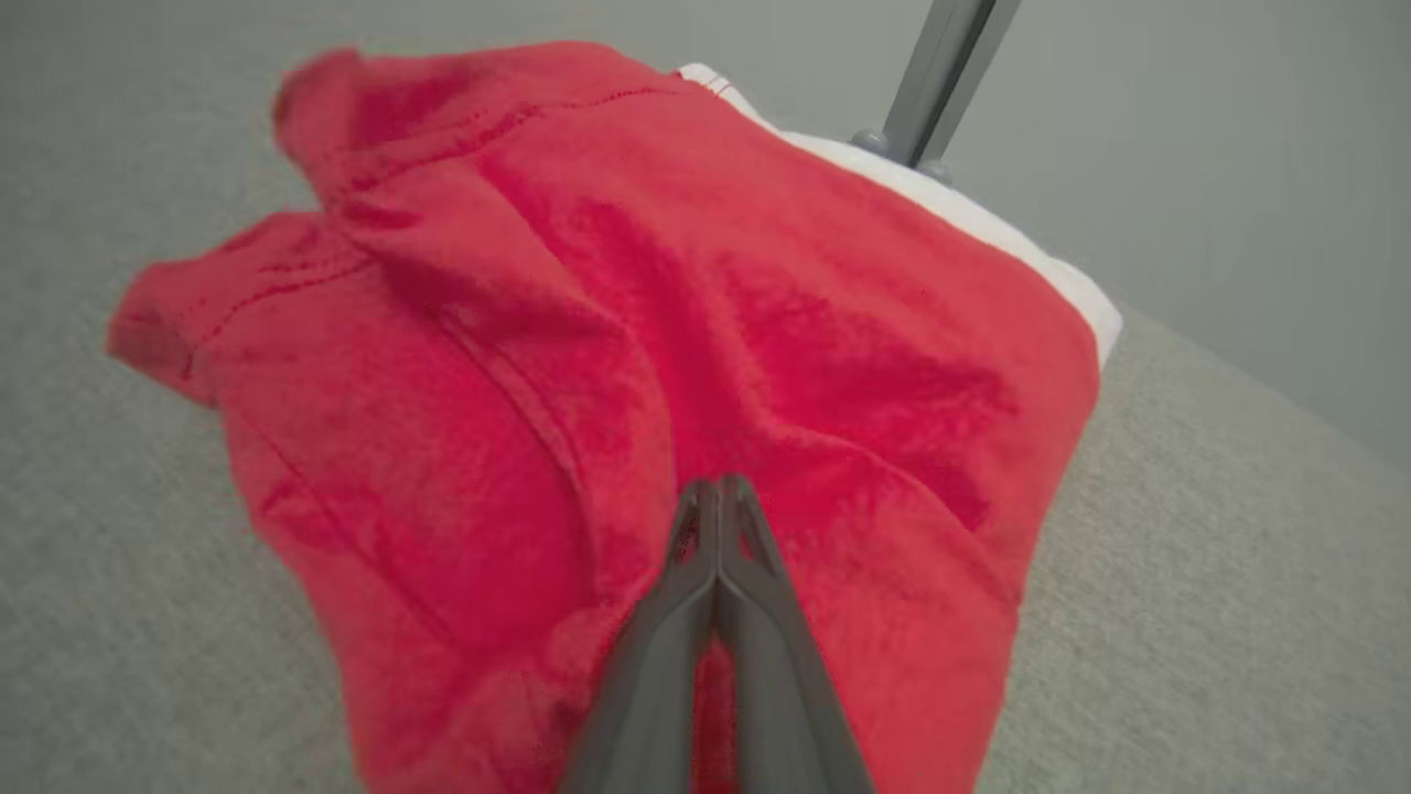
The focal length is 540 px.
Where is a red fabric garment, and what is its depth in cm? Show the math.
Location: (595, 304)
Edge pixels: (221, 416), (1083, 420)
Size in the image = √((1083 - 221)² + (420 - 416)²) = 862 px
Real size ≈ 16.8 cm
Depth = focal length · real size / size in the image = 540 · 16.8 / 862 = 10.5 cm
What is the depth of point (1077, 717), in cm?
10.8
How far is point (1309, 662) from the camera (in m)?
0.127
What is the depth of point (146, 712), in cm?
8.3
